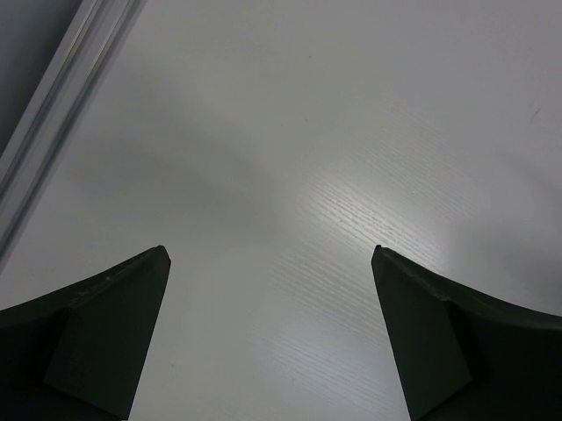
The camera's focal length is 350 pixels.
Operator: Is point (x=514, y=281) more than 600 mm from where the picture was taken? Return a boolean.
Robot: false
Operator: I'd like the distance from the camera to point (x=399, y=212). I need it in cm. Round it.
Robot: Estimated at 32 cm.
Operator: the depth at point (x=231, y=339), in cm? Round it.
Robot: It's about 32 cm away.
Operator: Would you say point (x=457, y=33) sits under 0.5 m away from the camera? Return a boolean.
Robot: true
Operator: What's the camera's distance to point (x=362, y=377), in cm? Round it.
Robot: Somewhere near 34 cm.
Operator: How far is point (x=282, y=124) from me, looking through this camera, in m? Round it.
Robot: Looks like 0.30 m.
